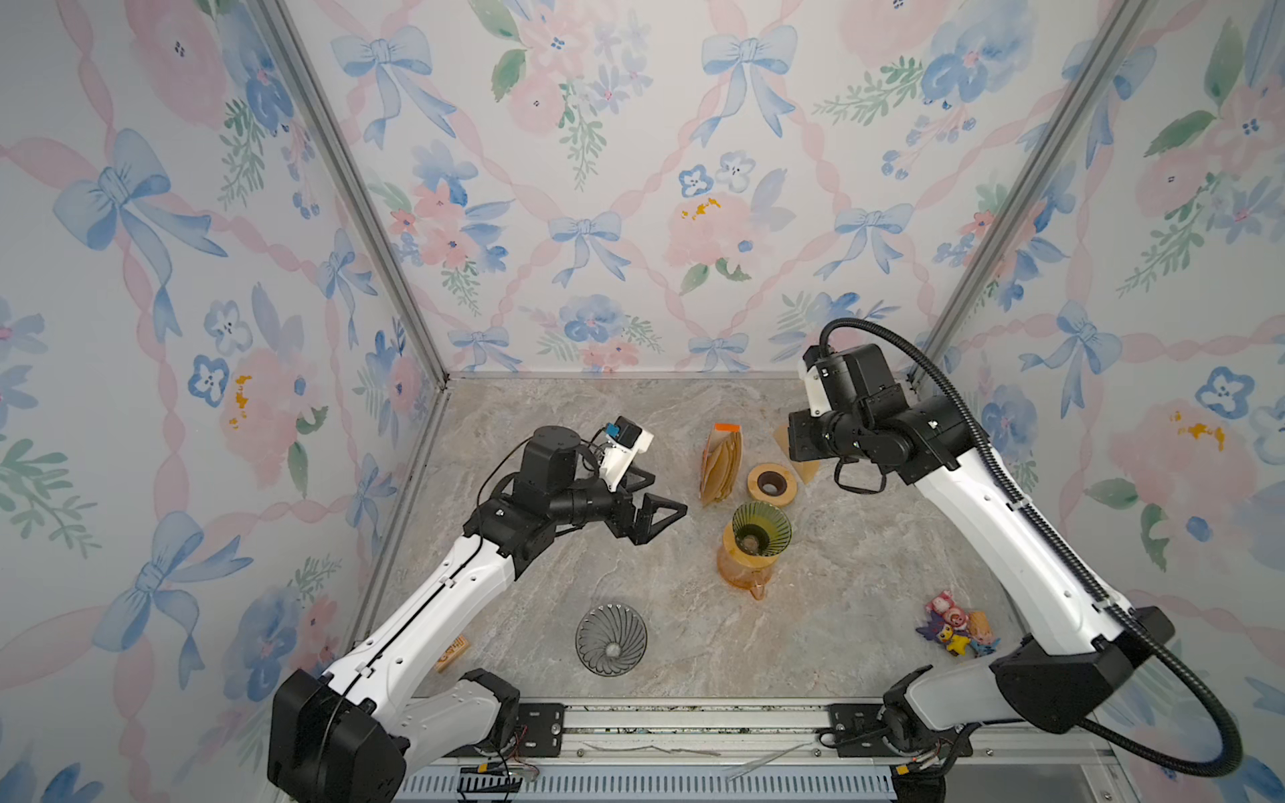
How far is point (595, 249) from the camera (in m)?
1.034
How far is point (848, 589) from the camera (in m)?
0.906
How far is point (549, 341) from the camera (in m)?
1.212
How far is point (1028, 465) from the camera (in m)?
0.922
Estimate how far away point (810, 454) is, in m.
0.649
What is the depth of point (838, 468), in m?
0.632
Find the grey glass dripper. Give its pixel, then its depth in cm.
(609, 634), 81.8 cm
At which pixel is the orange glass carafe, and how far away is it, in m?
(756, 578), 0.919 m
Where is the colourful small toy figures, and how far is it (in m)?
(948, 623), 0.838 m
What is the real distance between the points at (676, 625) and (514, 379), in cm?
71.5
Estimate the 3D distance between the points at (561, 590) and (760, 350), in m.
0.739
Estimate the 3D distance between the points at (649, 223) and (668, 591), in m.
0.708
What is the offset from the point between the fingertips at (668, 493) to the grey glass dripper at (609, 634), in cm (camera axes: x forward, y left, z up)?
9.3, 9.3, -24.3
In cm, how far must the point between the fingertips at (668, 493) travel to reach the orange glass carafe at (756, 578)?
31.5
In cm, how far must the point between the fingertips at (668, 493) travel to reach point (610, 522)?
10.4
